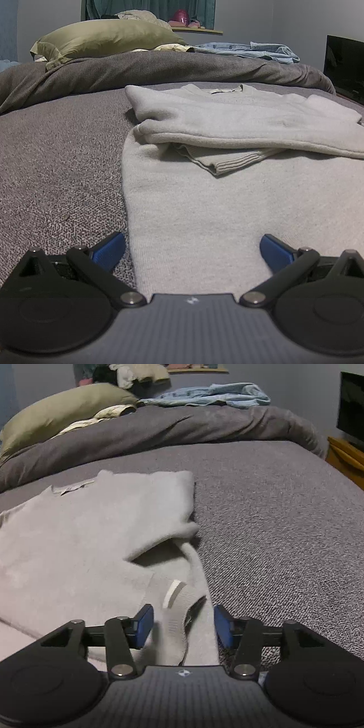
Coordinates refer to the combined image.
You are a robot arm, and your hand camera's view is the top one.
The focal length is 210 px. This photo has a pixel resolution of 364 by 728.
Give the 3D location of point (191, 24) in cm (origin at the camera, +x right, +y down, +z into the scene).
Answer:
(10.1, -217.4, 227.4)

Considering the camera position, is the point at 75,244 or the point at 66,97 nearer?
the point at 75,244

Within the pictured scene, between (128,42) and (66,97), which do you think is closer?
(66,97)

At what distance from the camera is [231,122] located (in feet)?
0.865

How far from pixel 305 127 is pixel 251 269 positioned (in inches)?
9.92

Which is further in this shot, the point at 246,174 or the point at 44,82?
the point at 44,82

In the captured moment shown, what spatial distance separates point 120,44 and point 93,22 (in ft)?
0.743

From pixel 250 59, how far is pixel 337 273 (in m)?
0.938

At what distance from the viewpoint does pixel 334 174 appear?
7.99 inches

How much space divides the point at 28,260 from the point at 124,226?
0.301 ft

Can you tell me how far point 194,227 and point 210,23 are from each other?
9.754 ft

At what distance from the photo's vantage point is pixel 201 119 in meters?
0.259

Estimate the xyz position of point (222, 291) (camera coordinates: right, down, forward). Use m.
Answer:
(0.023, 0.063, 0.106)

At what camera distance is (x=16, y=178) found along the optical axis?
0.710 ft

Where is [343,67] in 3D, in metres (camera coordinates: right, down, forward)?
(1.431, -1.065, 1.245)

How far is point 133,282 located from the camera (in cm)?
11.9

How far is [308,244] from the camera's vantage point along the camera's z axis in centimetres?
13.0

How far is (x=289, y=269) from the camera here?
74mm

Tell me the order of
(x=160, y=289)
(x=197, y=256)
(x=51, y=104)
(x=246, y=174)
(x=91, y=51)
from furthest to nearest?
(x=91, y=51) > (x=51, y=104) > (x=246, y=174) > (x=197, y=256) > (x=160, y=289)

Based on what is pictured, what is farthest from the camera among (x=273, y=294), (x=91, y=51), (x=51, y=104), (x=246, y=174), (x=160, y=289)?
(x=91, y=51)

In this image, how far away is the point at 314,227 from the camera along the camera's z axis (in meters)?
0.144

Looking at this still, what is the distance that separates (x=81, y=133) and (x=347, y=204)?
393 mm

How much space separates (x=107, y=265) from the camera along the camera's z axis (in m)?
0.108
